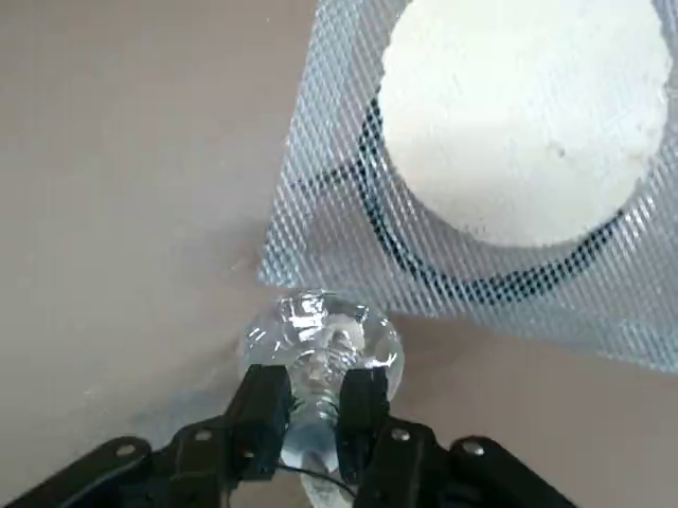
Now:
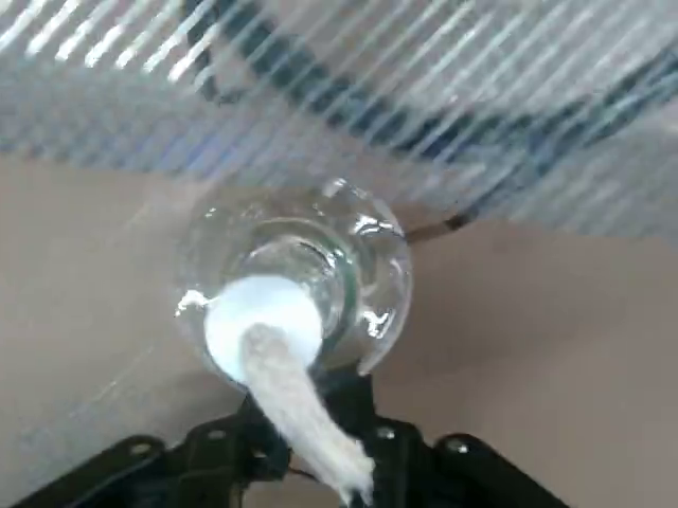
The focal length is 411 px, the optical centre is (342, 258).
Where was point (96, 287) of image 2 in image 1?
[201, 310]
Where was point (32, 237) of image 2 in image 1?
[159, 272]
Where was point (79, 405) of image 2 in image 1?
[179, 395]
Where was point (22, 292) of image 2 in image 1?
[147, 310]
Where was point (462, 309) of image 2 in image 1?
[461, 345]
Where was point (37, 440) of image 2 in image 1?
[146, 419]
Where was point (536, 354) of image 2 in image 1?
[511, 380]
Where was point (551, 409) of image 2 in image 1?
[520, 421]
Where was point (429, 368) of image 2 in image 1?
[434, 386]
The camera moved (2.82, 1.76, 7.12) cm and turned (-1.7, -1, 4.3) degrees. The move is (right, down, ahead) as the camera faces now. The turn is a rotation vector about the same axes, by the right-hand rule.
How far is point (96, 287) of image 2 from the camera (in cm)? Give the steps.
Match in image 1: (201, 310)
Lens distortion: small
Without the rotation = (201, 310) rotated by (1.7, 1, -4.3) degrees = (213, 307)
Disparity in x = 213 − 96 = 117 px
Pixels from centre = 213 − 342 = -129 px
Depth = (focal length × move right − pixels from centre × move ahead) / disparity = (411 × 2.82 − (-129) × 7.12) / 117 = (1159.02 − (-918.48)) / 117 = 2077.5 / 117 = 17.8 cm
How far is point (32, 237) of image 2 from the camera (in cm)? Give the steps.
Match in image 1: (159, 272)
Lens distortion: small
Without the rotation = (159, 272) rotated by (1.7, 1, -4.3) degrees = (169, 273)
Disparity in x = 169 − 32 = 137 px
Pixels from centre = 169 − 342 = -173 px
Depth = (focal length × move right − pixels from centre × move ahead) / disparity = (411 × 2.82 − (-173) × 7.12) / 137 = (1159.02 − (-1231.76)) / 137 = 2390.78 / 137 = 17.5 cm
